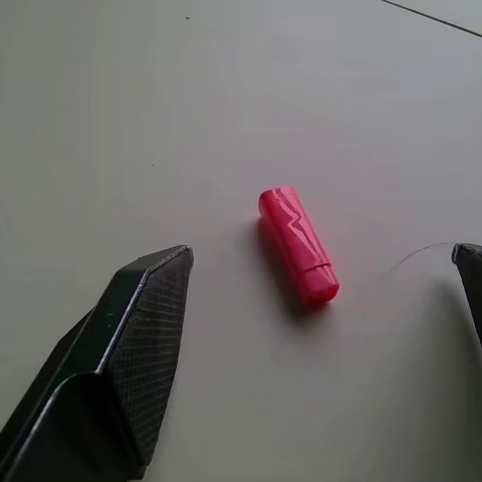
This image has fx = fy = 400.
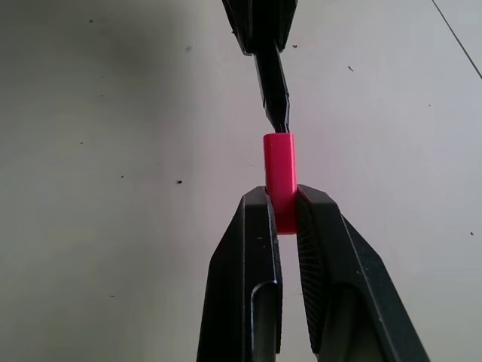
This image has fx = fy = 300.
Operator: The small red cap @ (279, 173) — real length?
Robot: 0.033 meters
